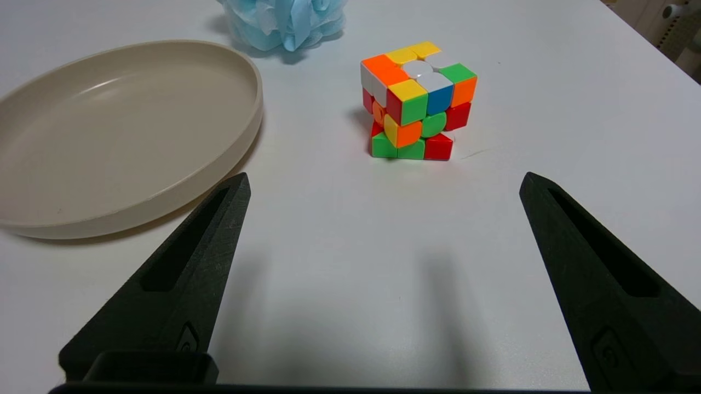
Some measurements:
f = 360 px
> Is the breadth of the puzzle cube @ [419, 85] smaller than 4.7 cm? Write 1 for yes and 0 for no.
0
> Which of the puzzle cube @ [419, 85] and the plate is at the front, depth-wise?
The puzzle cube, I think.
